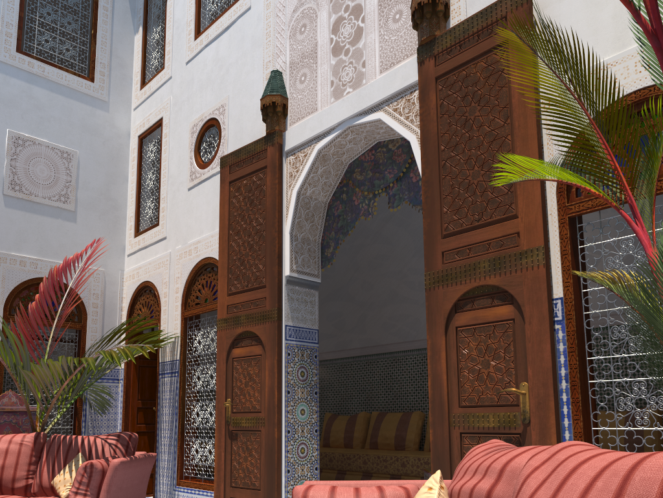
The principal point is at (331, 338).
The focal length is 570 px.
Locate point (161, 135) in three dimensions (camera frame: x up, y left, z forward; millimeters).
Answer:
(1745, 1459, 4870)

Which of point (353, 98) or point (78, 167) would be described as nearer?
point (353, 98)

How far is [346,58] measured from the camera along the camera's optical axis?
3.24 m

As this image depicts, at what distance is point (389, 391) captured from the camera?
5773 mm

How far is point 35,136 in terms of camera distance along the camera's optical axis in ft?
15.5

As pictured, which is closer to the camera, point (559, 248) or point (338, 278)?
point (559, 248)

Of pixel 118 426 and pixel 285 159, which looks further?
pixel 118 426

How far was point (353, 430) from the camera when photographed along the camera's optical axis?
5.75 metres

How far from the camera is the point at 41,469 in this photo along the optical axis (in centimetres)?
322

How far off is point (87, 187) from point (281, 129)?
233 centimetres

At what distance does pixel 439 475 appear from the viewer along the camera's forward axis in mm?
1335

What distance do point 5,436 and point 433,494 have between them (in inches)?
117

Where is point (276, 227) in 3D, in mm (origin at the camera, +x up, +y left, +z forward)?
(679, 338, 3461)

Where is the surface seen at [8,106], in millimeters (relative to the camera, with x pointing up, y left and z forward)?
(1890, 2625, 4612)

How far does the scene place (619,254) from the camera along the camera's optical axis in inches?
82.1

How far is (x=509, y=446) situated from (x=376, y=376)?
4.50m

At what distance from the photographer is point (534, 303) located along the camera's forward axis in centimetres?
221

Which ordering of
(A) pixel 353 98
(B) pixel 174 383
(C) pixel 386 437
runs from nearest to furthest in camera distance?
(A) pixel 353 98 → (B) pixel 174 383 → (C) pixel 386 437

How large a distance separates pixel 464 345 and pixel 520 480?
1516 millimetres

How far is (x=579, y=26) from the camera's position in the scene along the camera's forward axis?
2259 millimetres

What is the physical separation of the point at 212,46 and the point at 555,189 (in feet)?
10.6

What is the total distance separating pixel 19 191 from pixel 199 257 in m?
1.69

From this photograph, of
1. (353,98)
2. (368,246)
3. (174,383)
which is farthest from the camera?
(368,246)
